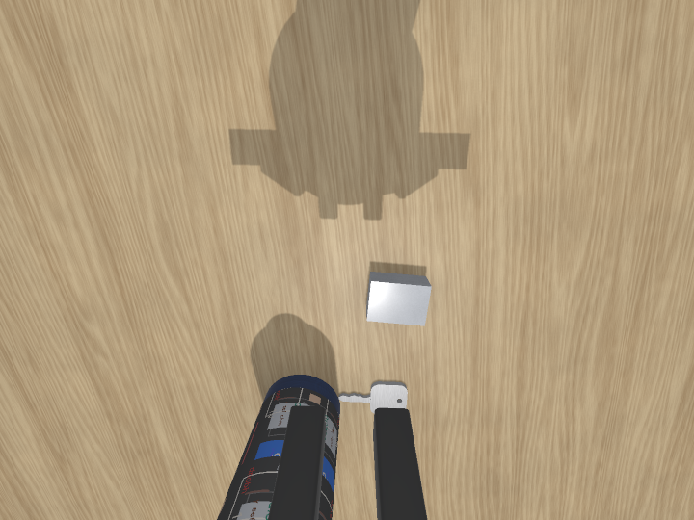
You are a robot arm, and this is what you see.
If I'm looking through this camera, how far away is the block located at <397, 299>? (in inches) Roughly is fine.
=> approx. 8 in
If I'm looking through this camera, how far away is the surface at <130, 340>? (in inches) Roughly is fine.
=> approx. 10 in
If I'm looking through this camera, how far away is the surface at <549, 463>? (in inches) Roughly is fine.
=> approx. 11 in
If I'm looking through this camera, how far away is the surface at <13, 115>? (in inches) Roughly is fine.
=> approx. 8 in
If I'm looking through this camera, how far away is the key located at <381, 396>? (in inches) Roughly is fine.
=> approx. 10 in
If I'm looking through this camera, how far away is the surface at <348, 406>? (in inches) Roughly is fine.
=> approx. 10 in
